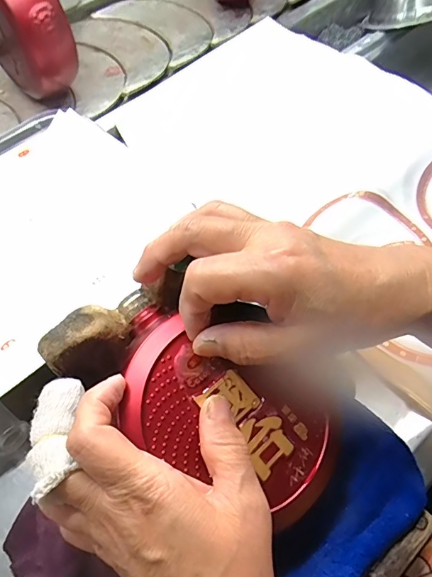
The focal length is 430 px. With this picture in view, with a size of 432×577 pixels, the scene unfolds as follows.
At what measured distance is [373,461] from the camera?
27.6cm

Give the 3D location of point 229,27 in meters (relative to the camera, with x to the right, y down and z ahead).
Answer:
(0.018, -0.362, 0.643)

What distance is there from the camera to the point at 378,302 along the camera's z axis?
206 mm

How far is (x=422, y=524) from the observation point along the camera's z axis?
26.8cm

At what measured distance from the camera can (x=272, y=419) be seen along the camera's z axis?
9.38 inches

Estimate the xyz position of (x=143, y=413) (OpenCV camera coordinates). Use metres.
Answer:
(-0.038, 0.066, 0.220)

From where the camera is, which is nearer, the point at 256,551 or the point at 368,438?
the point at 256,551

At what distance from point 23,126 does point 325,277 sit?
41.3cm

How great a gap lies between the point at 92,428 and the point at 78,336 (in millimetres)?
70

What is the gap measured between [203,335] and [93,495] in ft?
0.308

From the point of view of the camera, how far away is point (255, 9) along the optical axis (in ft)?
2.195

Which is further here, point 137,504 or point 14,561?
point 14,561

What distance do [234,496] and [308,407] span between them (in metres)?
0.080

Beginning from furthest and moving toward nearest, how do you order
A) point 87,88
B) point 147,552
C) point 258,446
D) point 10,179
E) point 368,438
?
1. point 87,88
2. point 10,179
3. point 368,438
4. point 258,446
5. point 147,552

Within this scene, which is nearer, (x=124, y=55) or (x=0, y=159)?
(x=0, y=159)

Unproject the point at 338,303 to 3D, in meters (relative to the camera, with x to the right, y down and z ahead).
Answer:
(0.056, 0.008, 0.201)

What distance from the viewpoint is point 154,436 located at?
218 mm

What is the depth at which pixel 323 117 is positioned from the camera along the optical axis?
2.346ft

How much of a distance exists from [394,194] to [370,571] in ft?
1.203

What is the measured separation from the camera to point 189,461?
218 millimetres

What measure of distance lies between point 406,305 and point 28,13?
45.9 centimetres

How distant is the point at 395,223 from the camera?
462 mm

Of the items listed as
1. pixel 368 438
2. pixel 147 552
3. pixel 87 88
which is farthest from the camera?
pixel 87 88
